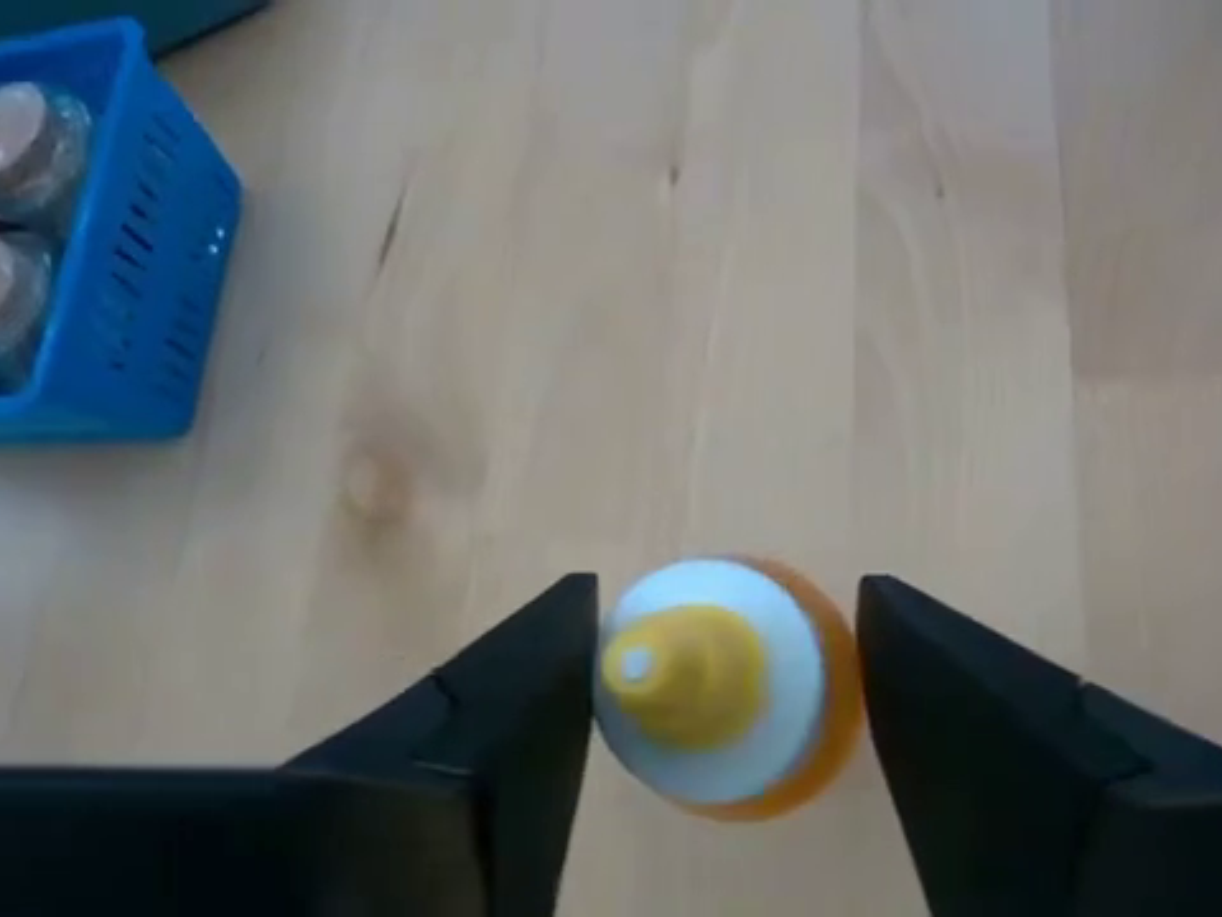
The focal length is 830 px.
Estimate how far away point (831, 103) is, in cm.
22.0
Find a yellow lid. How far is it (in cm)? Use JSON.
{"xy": [683, 661], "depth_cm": 8.3}
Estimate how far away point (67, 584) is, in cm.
24.3
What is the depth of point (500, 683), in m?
0.073
